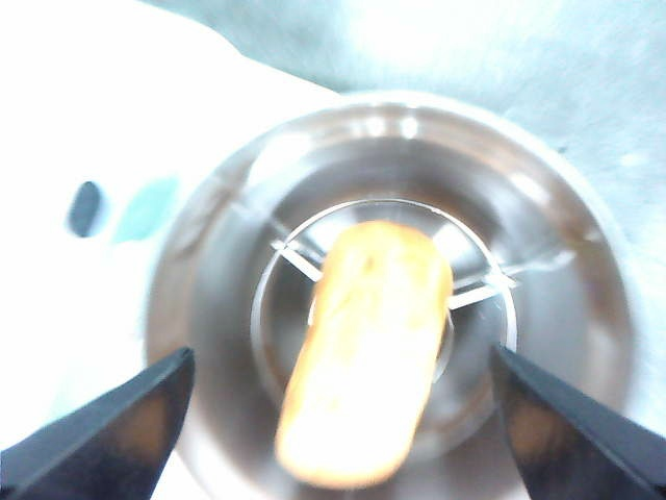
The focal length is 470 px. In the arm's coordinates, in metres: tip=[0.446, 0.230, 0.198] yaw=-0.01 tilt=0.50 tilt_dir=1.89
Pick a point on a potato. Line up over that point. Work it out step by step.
Potato: pixel (365, 349)
Spot straight below the gripper: (358, 349)
Error right in the image: about 0.003 m
Error up in the image: about 0.000 m
Image right, in the arm's axes = (cos(yaw), sin(yaw)) = (cos(-0.01), sin(-0.01)) = (1.000, -0.010)
Image up, in the arm's axes = (-sin(yaw), cos(yaw)) = (0.010, 1.000)
Move = error right * image right + error up * image up = 0.003 * (1.000, -0.010) + 0.000 * (0.010, 1.000) = (0.003, 0.000) m
Target = tip + move = (0.446, 0.230) + (0.003, 0.000) = (0.449, 0.230) m
Length of the move = sqrt(0.003^2 + 0.000^2) = 0.003 m
Lined up to begin with (within 0.02 m)? 0.003 < 0.02, so yes
